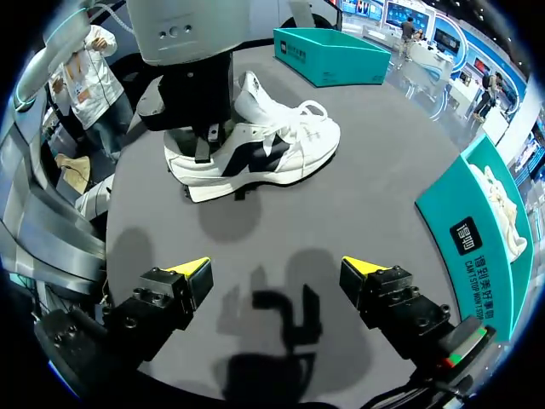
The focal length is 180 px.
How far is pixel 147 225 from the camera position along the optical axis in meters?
0.265

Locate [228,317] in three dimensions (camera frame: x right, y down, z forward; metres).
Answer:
(-0.064, 0.163, 0.197)

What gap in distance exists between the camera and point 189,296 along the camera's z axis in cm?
8.0

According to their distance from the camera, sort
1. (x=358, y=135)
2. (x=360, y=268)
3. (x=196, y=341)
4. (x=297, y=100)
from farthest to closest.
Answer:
(x=297, y=100), (x=358, y=135), (x=196, y=341), (x=360, y=268)

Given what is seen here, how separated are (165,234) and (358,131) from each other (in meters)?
0.436

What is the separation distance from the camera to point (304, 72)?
1.569 feet

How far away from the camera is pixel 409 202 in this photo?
26.6 centimetres

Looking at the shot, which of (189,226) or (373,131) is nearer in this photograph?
(189,226)

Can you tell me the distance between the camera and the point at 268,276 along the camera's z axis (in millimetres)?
225

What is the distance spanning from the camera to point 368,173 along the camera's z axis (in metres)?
0.299

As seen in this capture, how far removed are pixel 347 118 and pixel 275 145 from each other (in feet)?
0.799

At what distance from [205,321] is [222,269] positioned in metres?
0.084

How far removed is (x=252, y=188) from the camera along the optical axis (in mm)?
293

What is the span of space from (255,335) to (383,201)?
0.287 metres

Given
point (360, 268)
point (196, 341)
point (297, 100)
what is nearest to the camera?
point (360, 268)

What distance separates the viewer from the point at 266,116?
214mm

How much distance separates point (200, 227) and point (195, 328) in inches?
6.27

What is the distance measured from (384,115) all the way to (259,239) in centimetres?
44.5

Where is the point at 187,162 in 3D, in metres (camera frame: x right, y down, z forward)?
(-0.117, -0.045, 0.216)

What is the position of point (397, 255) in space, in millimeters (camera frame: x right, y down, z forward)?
(188, 92, 224)

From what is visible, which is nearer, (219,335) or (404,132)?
(219,335)

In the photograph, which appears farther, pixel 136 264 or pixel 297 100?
pixel 297 100

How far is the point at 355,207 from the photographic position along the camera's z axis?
269 millimetres
